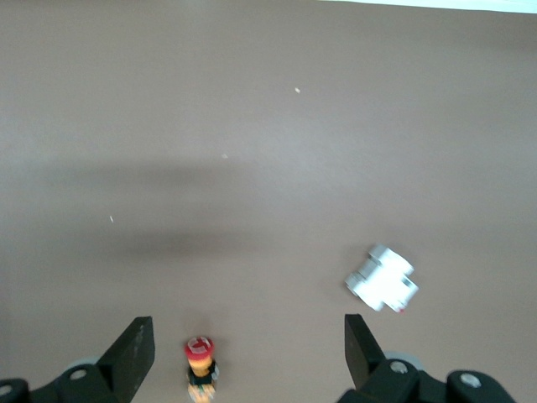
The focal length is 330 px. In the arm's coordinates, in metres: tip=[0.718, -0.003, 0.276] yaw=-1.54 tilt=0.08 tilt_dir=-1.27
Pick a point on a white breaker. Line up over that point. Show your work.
White breaker: pixel (381, 283)
Spot straight below the gripper: (245, 228)
Gap right in the picture ≈ 0.176 m
Gap up in the picture ≈ -0.072 m
Picture right, in the arm's axes = (cos(yaw), sin(yaw)) = (cos(-1.54), sin(-1.54)) = (0.031, -1.000)
Picture up, in the arm's axes = (-sin(yaw), cos(yaw)) = (1.000, 0.031)
Move = gap right × picture right + gap up × picture up = 0.176 × (0.031, -1.000) + (-0.072) × (1.000, 0.031) = (-0.067, -0.178) m
Goal = tip + move = (0.718, -0.003) + (-0.067, -0.178) = (0.651, -0.181) m
Length of the move = √((-0.067)² + (-0.178)²) = 0.190 m
Already lined up (within 0.02 m)? 0.190 ≥ 0.02, so no
